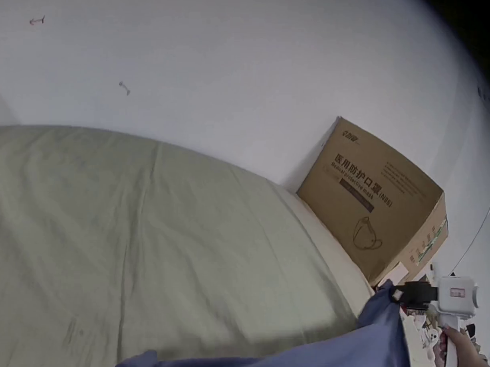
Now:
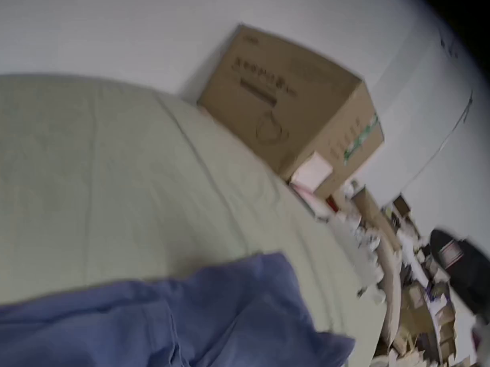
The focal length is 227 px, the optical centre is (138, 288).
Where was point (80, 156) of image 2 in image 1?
[281, 286]
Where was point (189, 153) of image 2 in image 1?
[327, 275]
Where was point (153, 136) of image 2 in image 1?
[305, 257]
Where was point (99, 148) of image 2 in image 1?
[287, 276]
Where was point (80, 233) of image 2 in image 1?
out of view
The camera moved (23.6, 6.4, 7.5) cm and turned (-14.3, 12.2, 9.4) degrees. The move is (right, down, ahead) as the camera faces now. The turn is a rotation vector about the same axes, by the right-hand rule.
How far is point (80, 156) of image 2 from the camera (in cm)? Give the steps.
In image 1: (281, 286)
Lens distortion: too large to triangulate
Depth by eye ≈ 28.2 cm
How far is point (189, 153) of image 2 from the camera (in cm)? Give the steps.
In image 1: (327, 275)
Lens distortion: too large to triangulate
Depth by eye ≈ 40.3 cm
